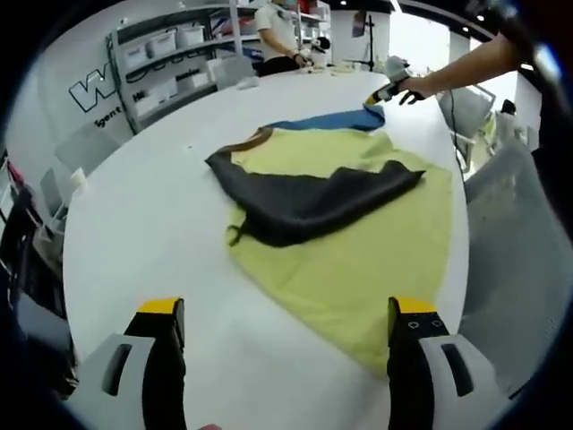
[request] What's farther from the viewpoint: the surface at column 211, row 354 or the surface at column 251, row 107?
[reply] surface at column 251, row 107
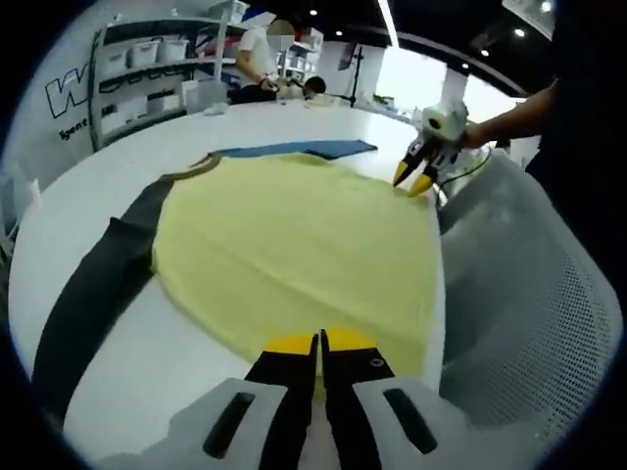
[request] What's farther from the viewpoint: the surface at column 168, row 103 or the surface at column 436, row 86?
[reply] surface at column 436, row 86
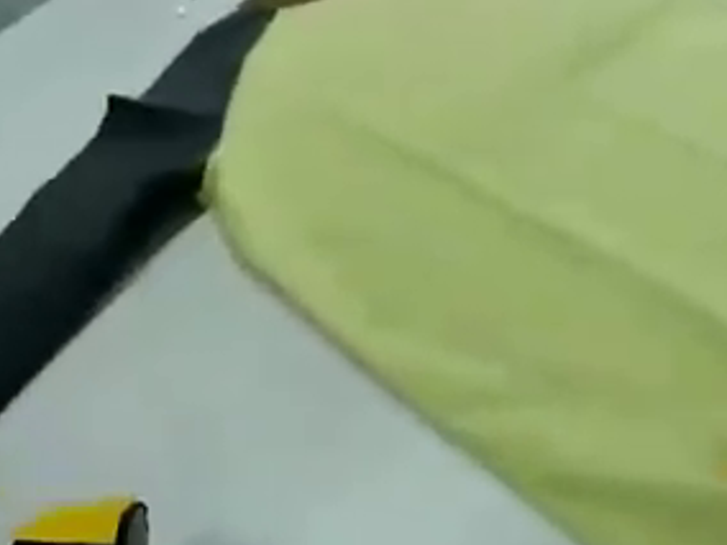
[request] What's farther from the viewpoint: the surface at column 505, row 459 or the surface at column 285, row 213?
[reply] surface at column 285, row 213
